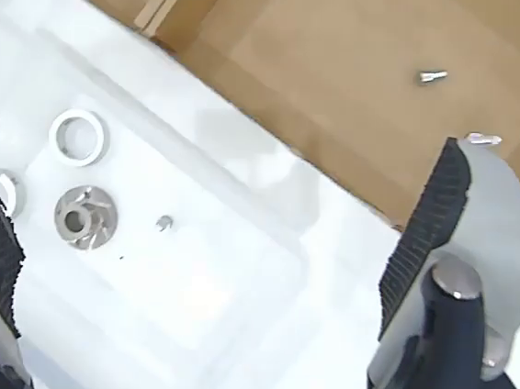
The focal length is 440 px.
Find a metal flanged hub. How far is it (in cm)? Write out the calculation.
Location: (85, 216)
Edges: (85, 185), (85, 250)
Span in the image = 250 − 185 = 65 px
Real span ≈ 5.5 cm
Distance = focal length × real span ÷ span in the image = 440 × 5.5 ÷ 65 = 37.2 cm
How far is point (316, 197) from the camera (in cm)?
36.2
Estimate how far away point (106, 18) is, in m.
0.381
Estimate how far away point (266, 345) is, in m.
0.376
